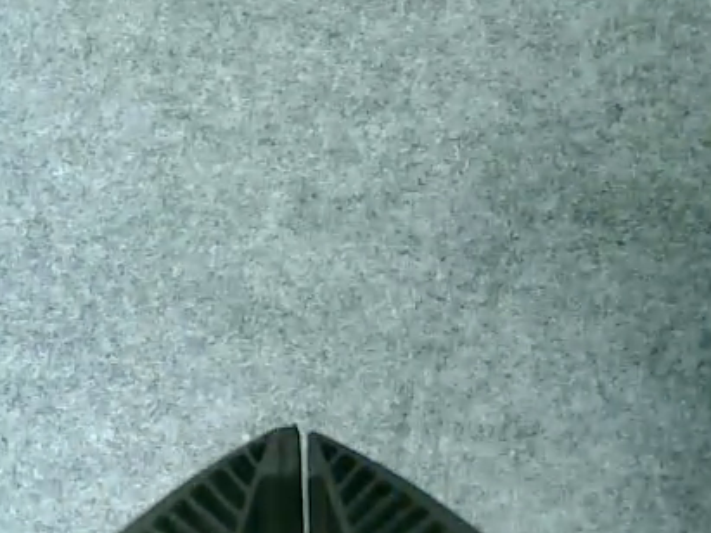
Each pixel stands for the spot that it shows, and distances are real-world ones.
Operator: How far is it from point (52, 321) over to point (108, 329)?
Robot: 22 millimeters
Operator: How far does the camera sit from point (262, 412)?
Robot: 283 millimeters
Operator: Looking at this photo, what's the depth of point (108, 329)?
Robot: 292 millimeters
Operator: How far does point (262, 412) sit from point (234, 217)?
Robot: 73 millimeters
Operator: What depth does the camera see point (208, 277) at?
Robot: 289 millimeters
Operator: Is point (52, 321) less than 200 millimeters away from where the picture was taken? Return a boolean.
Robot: false
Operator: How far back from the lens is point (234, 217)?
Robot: 289 millimeters
